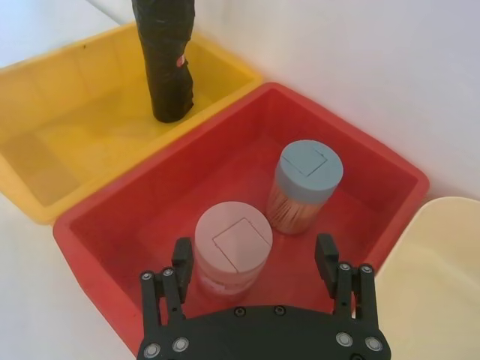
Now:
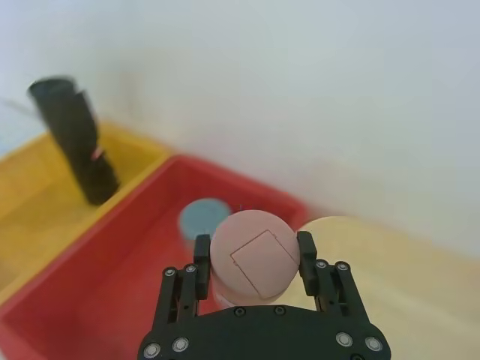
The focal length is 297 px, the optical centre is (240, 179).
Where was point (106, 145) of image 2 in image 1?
[188, 54]
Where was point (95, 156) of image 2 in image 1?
[181, 62]
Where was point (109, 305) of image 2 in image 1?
[170, 235]
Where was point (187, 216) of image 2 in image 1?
[290, 156]
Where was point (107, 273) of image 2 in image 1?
[172, 200]
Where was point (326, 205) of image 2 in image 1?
[452, 183]
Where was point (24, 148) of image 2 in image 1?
[99, 38]
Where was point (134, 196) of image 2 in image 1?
[222, 119]
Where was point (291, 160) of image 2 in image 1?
[430, 116]
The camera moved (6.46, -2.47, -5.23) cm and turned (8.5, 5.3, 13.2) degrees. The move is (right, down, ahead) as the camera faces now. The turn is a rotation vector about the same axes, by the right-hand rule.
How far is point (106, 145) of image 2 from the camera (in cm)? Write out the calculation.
In image 1: (188, 54)
Lens distortion: small
Corrected for the turn = (188, 54) rotated by (-8.5, -5.3, -13.2) degrees = (141, 118)
Disparity in x = 141 − 106 = 35 px
Pixels from centre = 141 − 240 = -99 px
Depth = (focal length × move right − pixels from centre × move ahead) / disparity = (297 × 6.46 − (-99) × (-5.23)) / 35 = (1918.62 − 517.77) / 35 = 1400.85 / 35 = 40.0 cm
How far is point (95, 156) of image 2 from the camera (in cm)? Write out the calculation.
In image 1: (181, 62)
Lens distortion: small
Corrected for the turn = (181, 62) rotated by (-8.5, -5.3, -13.2) degrees = (135, 127)
Disparity in x = 135 − 95 = 40 px
Pixels from centre = 135 − 240 = -105 px
Depth = (focal length × move right − pixels from centre × move ahead) / disparity = (297 × 6.46 − (-105) × (-5.23)) / 40 = (1918.62 − 549.15) / 40 = 1369.47 / 40 = 34.2 cm
